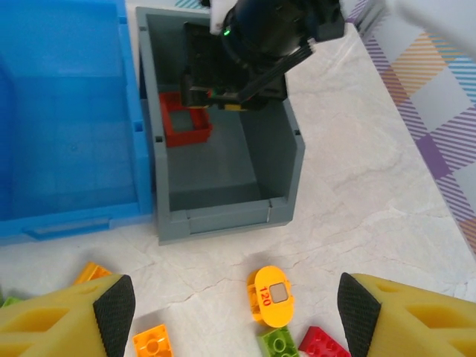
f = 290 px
Which one, the blue bin at (75, 216) or the red brick at (323, 344), is closer to the gripper's fingertips?
[1] the blue bin
[2] the red brick
[1] the blue bin

Direction check: does moving the green brick at (277, 344) to the blue bin at (75, 216) mean going left or right in the image?
[1] left
[2] right
[1] left

Does the grey bin at (286, 175) fall outside a 5 in radius around the gripper's fingertips?
[1] No
[2] Yes
[2] Yes

To bring the blue bin at (75, 216) over to the green brick at (277, 344), does the robot need to move it down or up in the image?
[1] up
[2] down
[2] down

After a forward step of 7 in, would the gripper's fingertips sit short of the green brick at (277, 344)?
[1] Yes
[2] No
[2] No

